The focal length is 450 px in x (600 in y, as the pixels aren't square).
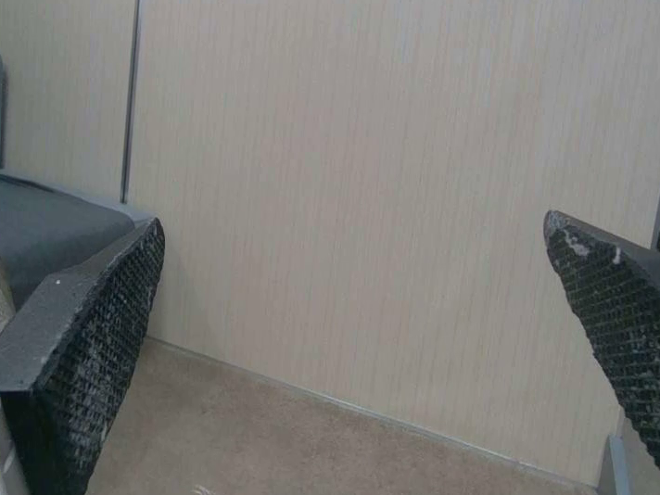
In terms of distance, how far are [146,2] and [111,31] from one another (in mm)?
122

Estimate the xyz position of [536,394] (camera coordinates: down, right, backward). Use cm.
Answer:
(25.0, 46.9, -105.1)

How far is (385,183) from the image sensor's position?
1.055 meters

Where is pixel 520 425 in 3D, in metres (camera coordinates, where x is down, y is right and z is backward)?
(0.310, 0.442, -1.075)

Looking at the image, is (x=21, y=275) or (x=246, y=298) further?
(x=246, y=298)

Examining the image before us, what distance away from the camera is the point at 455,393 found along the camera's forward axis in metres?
1.100

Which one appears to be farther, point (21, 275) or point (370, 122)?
point (370, 122)

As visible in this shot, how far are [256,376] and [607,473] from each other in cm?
83.1

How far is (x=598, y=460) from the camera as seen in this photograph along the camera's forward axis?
104.8 centimetres

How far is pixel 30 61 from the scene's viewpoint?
1.223 meters

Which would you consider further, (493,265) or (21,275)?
(493,265)

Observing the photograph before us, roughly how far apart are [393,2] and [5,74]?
111.9 centimetres

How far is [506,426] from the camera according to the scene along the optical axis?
108.4cm

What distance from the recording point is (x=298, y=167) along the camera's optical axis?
1.100 meters

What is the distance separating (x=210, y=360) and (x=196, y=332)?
73 millimetres

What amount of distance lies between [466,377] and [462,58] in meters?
0.551

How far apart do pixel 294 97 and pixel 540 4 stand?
55.5 cm

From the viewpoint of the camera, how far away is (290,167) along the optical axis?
1.105m

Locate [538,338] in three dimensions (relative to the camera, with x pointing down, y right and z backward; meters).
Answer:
(0.152, 0.464, -1.026)

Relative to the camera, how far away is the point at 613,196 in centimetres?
94.3

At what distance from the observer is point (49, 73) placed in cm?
121.4
